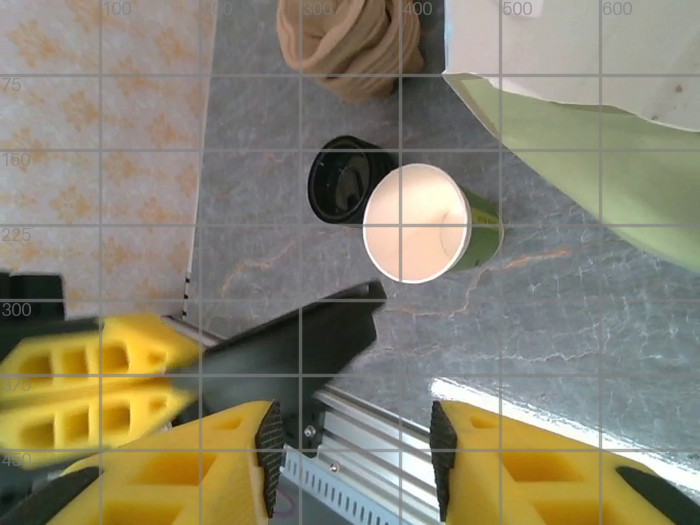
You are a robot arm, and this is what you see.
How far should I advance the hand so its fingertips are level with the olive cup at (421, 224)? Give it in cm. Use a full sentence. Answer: The olive cup at (421, 224) lies ahead of the gripper tips, along the gripper axis, by 29.9 centimeters.
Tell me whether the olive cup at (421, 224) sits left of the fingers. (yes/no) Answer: No
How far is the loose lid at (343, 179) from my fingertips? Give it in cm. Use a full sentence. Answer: From the fingertips, the distance to the loose lid at (343, 179) comes to 37.4 centimeters.
